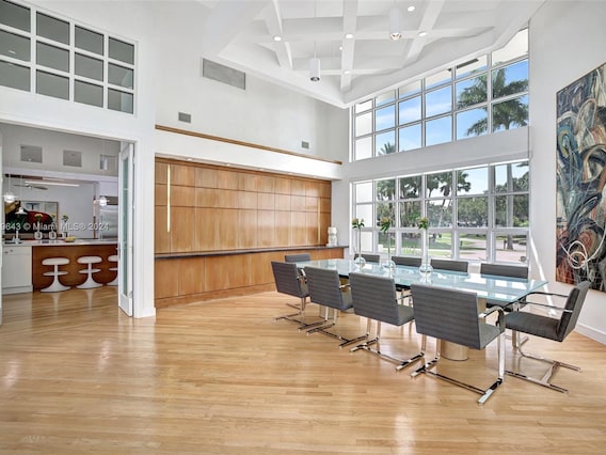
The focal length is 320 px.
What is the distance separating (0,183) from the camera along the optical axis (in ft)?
14.9

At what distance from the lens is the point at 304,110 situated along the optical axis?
345 inches

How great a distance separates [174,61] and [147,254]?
398 centimetres

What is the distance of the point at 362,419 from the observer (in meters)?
2.37

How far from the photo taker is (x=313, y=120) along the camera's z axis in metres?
8.98

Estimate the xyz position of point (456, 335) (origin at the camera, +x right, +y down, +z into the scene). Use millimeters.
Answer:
(1298, 915, 2687)

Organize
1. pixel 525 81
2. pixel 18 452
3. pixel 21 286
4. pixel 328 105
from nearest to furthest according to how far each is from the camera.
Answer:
pixel 18 452 → pixel 525 81 → pixel 21 286 → pixel 328 105

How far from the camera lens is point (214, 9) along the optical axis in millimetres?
4671

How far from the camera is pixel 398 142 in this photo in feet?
25.5

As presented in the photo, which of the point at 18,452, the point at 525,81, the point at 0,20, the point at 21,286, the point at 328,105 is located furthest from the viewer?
the point at 328,105

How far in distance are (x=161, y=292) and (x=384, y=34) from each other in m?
5.50

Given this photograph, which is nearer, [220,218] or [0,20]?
[0,20]

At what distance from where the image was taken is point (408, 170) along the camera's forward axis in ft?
23.8

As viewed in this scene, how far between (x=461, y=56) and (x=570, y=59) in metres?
1.46

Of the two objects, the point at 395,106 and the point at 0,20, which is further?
the point at 395,106

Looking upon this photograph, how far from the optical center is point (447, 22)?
4583 mm

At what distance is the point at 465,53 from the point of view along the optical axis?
16.1ft

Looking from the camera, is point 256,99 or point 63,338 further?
point 256,99

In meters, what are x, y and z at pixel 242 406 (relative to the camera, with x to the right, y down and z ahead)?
(-0.47, 1.41, 2.57)

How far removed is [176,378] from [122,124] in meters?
3.82

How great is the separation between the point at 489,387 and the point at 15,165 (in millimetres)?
10309

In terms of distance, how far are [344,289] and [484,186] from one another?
3653 mm

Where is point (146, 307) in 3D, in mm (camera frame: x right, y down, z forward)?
(-2450, 1251, 5174)
